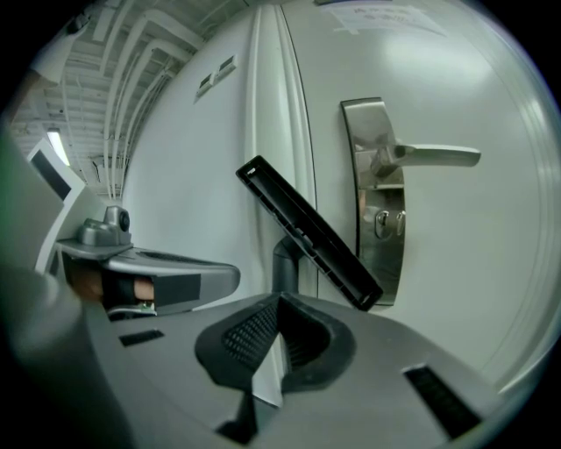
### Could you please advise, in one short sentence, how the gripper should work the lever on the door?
Grip the lever near its free end and turn it gently about its pivot.

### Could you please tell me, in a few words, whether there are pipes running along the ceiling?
Yes, there are several.

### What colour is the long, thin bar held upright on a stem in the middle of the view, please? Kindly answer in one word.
Black

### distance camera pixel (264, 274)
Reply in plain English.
From where the picture was taken, pixel (264, 274) is about 0.223 meters away.

